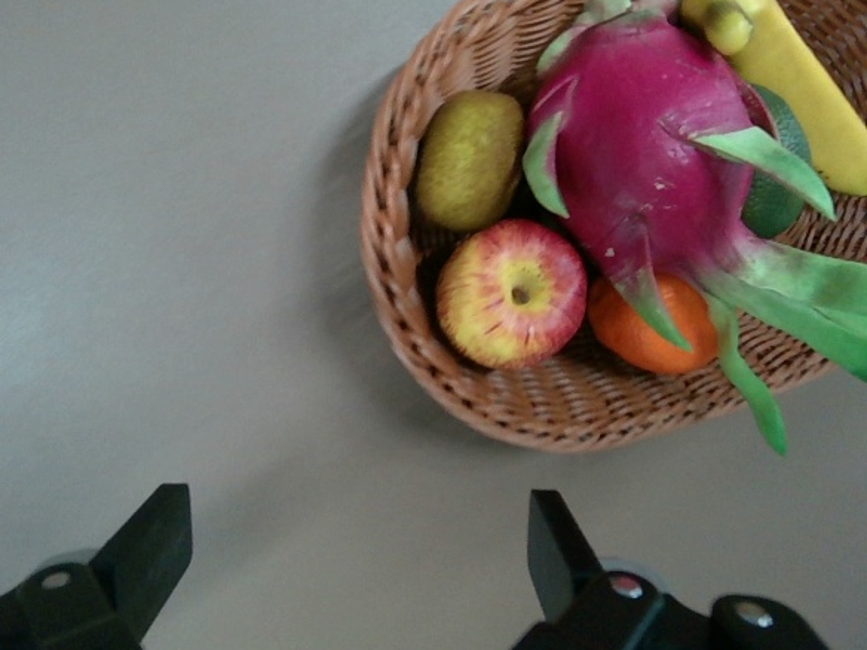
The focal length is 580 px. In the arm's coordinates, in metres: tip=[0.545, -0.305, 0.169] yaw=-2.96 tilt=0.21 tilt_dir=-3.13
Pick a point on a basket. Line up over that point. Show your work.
Basket: pixel (581, 401)
Where the gripper would land: (316, 378)
Error right in the image ≈ 0.139 m
Error up in the image ≈ -0.010 m
Image right, in the arm's axes = (cos(yaw), sin(yaw)) = (cos(-2.96), sin(-2.96)) = (-0.984, -0.181)
Image up, in the arm's axes = (-sin(yaw), cos(yaw)) = (0.181, -0.984)
Move = error right · image right + error up · image up = 0.139 · (-0.984, -0.181) + (-0.010) · (0.181, -0.984) = (-0.139, -0.015) m
New position = tip + move = (0.545, -0.305) + (-0.139, -0.015) = (0.406, -0.320) m
Distance to move = √((-0.139)² + (-0.015)²) = 0.140 m
Already lined up (within 0.02 m)? 0.140 ≥ 0.02, so no
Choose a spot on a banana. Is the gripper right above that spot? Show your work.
Banana: pixel (726, 5)
Where the gripper would land: (316, 378)
Error right in the image ≈ 0.166 m
Error up in the image ≈ 0.175 m
Image right, in the arm's axes = (cos(yaw), sin(yaw)) = (cos(-2.96), sin(-2.96)) = (-0.984, -0.181)
Image up, in the arm's axes = (-sin(yaw), cos(yaw)) = (0.181, -0.984)
Move = error right · image right + error up · image up = 0.166 · (-0.984, -0.181) + 0.175 · (0.181, -0.984) = (-0.132, -0.202) m
New position = tip + move = (0.545, -0.305) + (-0.132, -0.202) = (0.413, -0.507) m
Distance to move = √((-0.132)² + (-0.202)²) = 0.241 m
Lined up (within 0.02 m)? 0.241 ≥ 0.02, so no
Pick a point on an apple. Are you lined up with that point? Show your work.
Apple: pixel (512, 284)
Where the gripper would land: (316, 378)
Error right in the image ≈ 0.086 m
Error up in the image ≈ 0.058 m
Image right, in the arm's axes = (cos(yaw), sin(yaw)) = (cos(-2.96), sin(-2.96)) = (-0.984, -0.181)
Image up, in the arm's axes = (-sin(yaw), cos(yaw)) = (0.181, -0.984)
Move = error right · image right + error up · image up = 0.086 · (-0.984, -0.181) + 0.058 · (0.181, -0.984) = (-0.074, -0.073) m
New position = tip + move = (0.545, -0.305) + (-0.074, -0.073) = (0.471, -0.378) m
Distance to move = √((-0.074)² + (-0.073)²) = 0.104 m
Lined up (within 0.02 m)? 0.104 ≥ 0.02, so no
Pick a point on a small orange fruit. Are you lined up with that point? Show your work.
Small orange fruit: pixel (621, 328)
Where the gripper would land: (316, 378)
Error right in the image ≈ 0.152 m
Error up in the image ≈ 0.031 m
Image right, in the arm's axes = (cos(yaw), sin(yaw)) = (cos(-2.96), sin(-2.96)) = (-0.984, -0.181)
Image up, in the arm's axes = (-sin(yaw), cos(yaw)) = (0.181, -0.984)
Move = error right · image right + error up · image up = 0.152 · (-0.984, -0.181) + 0.031 · (0.181, -0.984) = (-0.144, -0.058) m
New position = tip + move = (0.545, -0.305) + (-0.144, -0.058) = (0.401, -0.363) m
Distance to move = √((-0.144)² + (-0.058)²) = 0.155 m
Lined up (within 0.02 m)? 0.155 ≥ 0.02, so no
